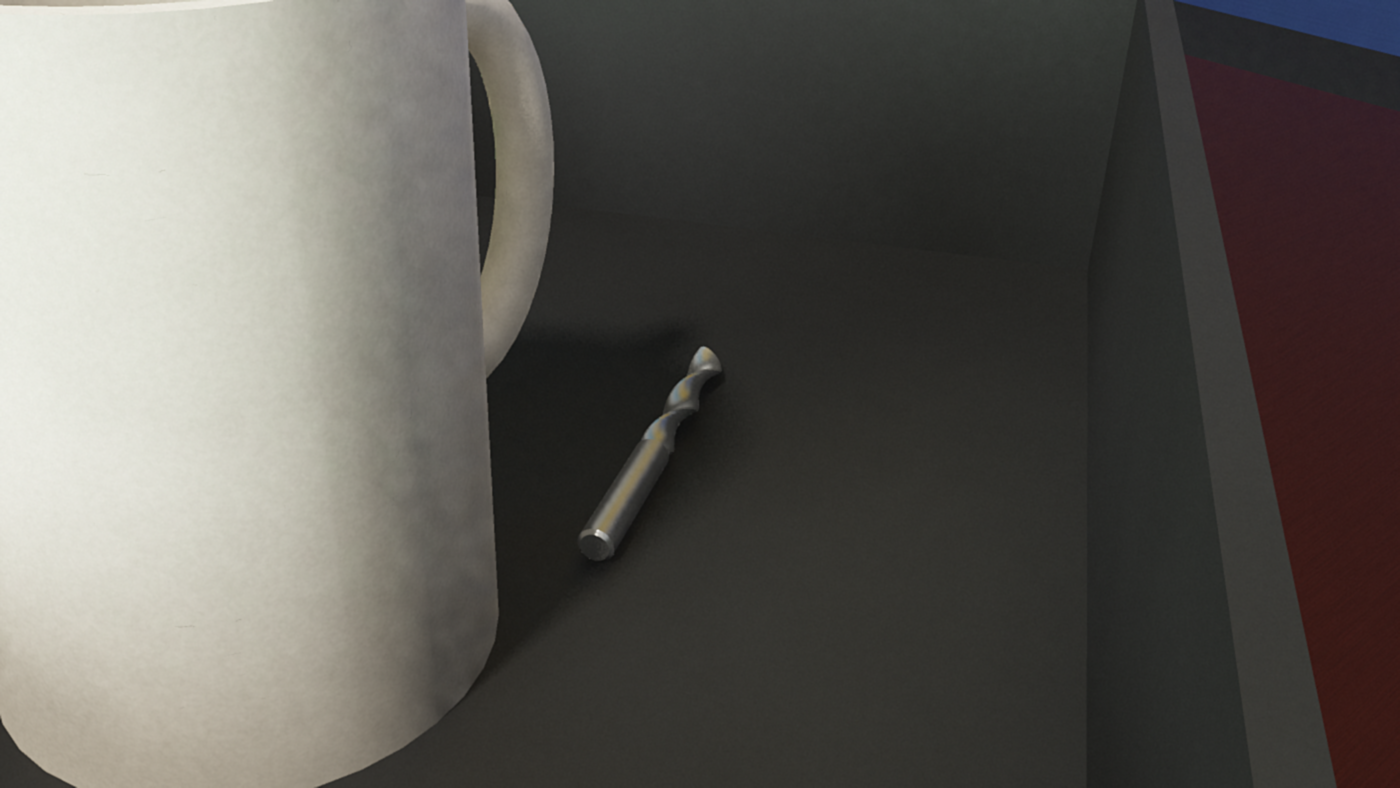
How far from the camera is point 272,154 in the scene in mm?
151

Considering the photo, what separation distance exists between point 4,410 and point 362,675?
0.188ft

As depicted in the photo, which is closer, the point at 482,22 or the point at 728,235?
the point at 482,22

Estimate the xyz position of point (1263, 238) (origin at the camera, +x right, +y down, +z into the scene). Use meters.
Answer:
(0.151, -0.042, 0.377)

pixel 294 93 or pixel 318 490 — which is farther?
pixel 318 490

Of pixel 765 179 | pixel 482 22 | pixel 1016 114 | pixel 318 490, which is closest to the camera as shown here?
pixel 318 490

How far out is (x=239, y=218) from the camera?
0.498ft

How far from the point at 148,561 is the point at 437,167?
0.059 m

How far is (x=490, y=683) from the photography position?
212 millimetres

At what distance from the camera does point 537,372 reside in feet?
0.971

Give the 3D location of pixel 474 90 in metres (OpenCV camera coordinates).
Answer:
(-0.058, -0.079, 0.365)

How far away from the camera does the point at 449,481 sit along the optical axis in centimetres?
19.1

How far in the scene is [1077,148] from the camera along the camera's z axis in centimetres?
33.5

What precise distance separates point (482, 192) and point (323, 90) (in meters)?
0.229

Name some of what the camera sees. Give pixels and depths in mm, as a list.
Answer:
- mug (252,376): 161 mm

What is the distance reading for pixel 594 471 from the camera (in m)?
0.264

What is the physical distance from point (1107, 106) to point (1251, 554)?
0.740 feet

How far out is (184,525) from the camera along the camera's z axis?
167 millimetres
